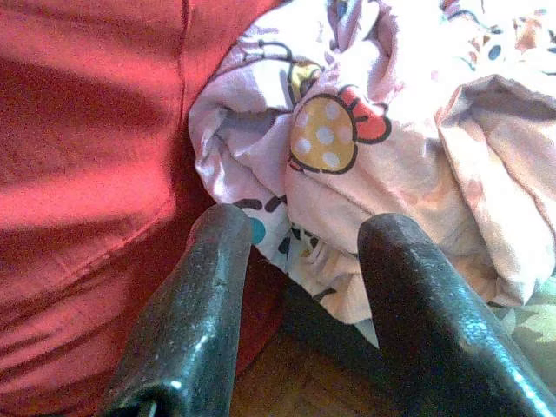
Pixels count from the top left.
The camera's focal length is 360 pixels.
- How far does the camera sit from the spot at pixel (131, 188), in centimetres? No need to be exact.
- Approx. 27 centimetres
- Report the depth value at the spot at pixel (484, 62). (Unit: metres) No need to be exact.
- Approx. 0.41 metres
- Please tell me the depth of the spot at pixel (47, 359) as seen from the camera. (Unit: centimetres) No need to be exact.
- Approx. 30 centimetres
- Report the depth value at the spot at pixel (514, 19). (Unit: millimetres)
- Approx. 474 millimetres
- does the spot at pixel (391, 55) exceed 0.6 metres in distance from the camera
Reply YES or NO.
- NO
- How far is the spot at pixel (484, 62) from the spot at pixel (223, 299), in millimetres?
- Approx. 474 millimetres
